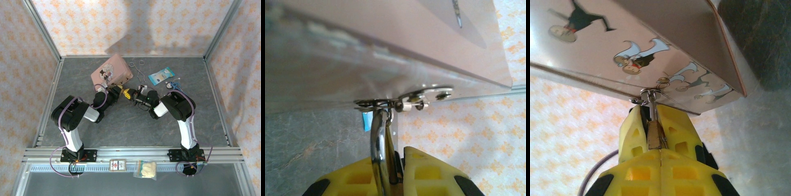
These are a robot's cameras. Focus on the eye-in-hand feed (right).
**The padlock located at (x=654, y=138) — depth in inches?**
3.9 in.

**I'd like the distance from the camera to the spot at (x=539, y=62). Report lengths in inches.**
4.2 in.

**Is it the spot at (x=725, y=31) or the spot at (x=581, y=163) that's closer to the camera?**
The spot at (x=725, y=31).

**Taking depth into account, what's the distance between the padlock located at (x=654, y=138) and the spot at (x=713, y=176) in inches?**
1.8 in.

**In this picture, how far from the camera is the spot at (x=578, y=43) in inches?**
3.7 in.

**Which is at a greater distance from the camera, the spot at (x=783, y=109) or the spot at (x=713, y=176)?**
The spot at (x=783, y=109).

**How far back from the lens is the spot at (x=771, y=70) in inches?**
6.2 in.

